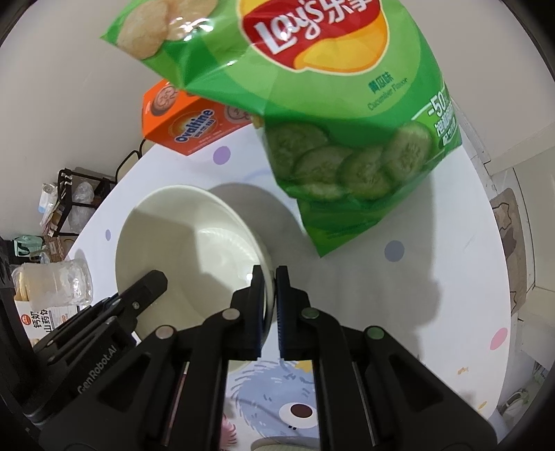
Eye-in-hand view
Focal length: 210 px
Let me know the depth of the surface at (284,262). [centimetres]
14.9 cm

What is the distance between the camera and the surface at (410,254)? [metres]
0.122 m

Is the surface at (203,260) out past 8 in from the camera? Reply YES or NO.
NO

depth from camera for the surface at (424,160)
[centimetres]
7.8 cm

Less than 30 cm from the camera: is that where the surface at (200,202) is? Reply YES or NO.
YES

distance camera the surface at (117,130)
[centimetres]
68.6 cm

